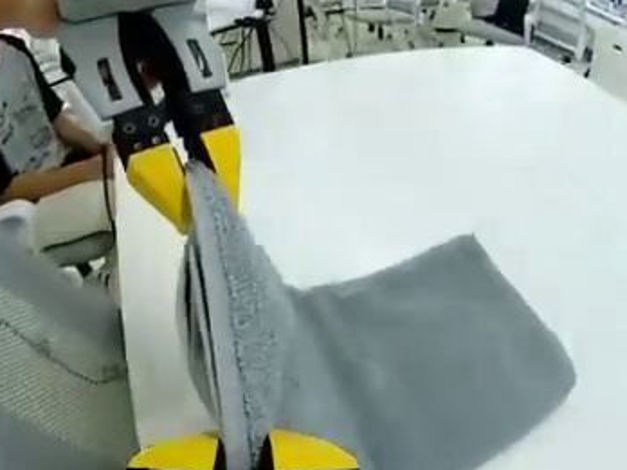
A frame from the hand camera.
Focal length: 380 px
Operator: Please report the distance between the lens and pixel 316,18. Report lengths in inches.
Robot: 86.1 in
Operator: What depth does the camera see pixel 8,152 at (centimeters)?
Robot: 65.7 cm
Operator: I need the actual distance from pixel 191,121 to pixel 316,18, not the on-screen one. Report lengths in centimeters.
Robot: 240.8 cm
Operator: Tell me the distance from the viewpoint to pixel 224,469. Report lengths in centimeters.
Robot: 8.6 cm
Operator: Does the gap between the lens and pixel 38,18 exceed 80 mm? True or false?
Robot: True
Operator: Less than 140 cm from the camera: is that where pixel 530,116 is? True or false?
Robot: True
